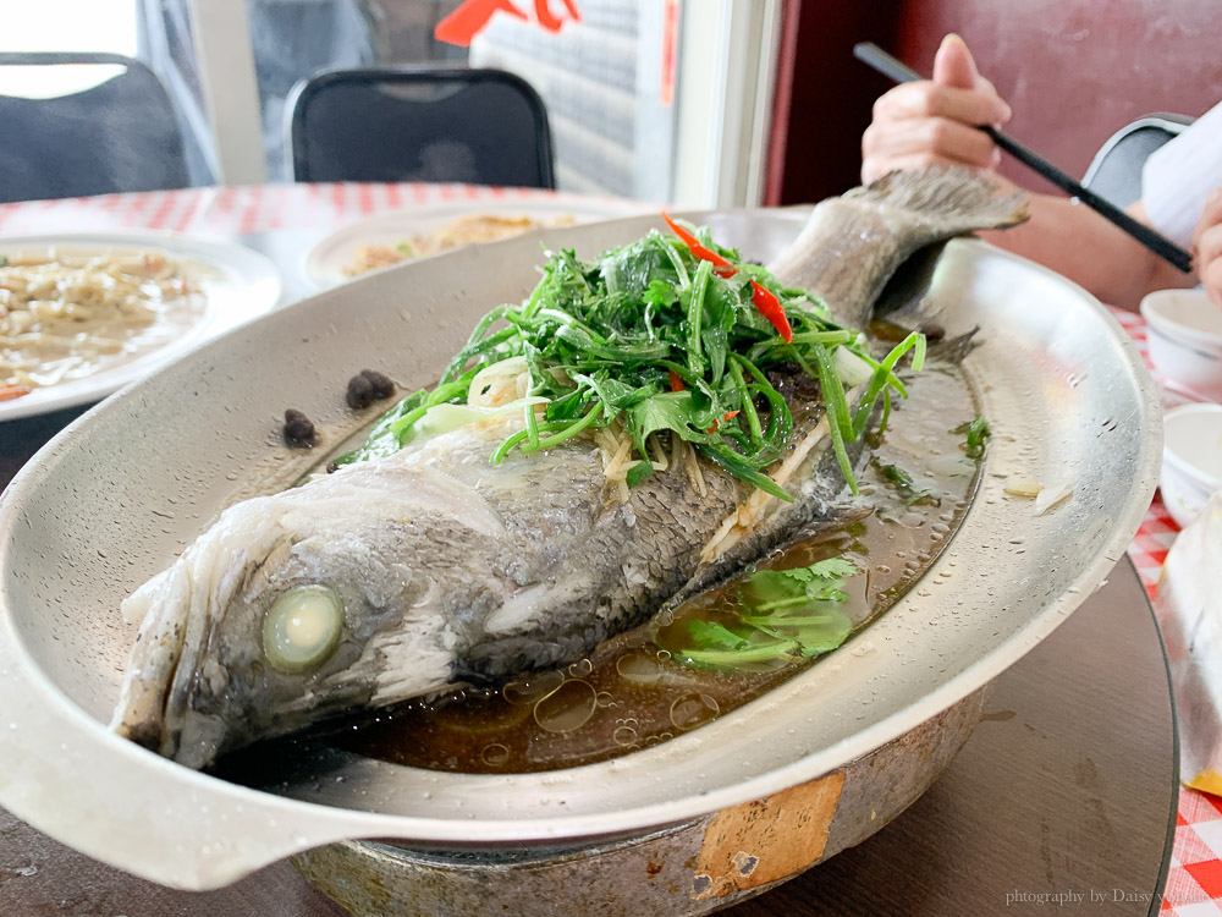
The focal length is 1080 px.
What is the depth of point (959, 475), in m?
0.43
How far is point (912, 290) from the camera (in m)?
0.56
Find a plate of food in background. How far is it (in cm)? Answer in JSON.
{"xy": [449, 231], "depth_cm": 64.9}
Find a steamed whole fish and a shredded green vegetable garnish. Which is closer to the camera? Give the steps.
Steamed whole fish: pixel (491, 536), depth ~ 32.4 cm
Shredded green vegetable garnish: pixel (659, 362), depth ~ 38.3 cm
Comparison: 32.4 < 38.3
Closer: steamed whole fish
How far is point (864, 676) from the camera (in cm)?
33.2
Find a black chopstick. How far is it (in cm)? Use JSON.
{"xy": [1041, 166], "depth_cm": 55.7}
